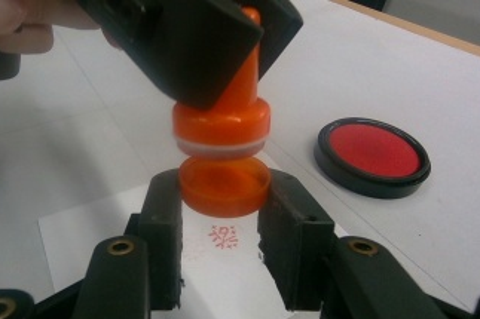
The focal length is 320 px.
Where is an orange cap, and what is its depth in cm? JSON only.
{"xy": [217, 132], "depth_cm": 7.8}
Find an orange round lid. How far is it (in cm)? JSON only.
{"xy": [225, 186], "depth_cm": 7.7}
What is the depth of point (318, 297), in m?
0.074
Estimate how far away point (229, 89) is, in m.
0.075
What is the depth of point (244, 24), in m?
0.060
